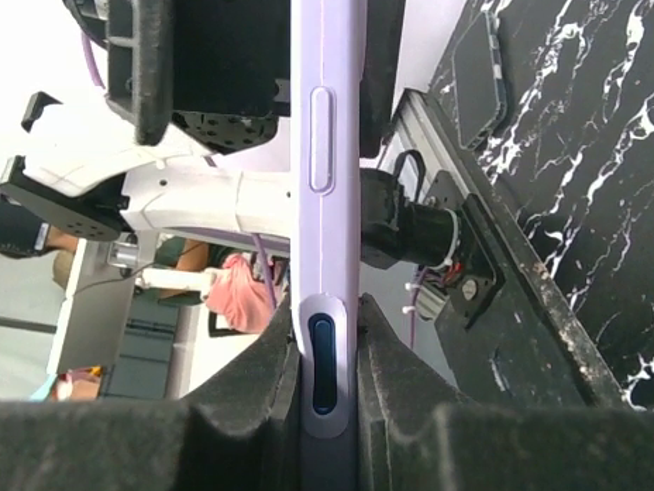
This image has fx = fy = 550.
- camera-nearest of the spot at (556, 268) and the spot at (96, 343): The spot at (556, 268)
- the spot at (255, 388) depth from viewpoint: 0.085 meters
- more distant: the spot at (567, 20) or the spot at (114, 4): The spot at (567, 20)
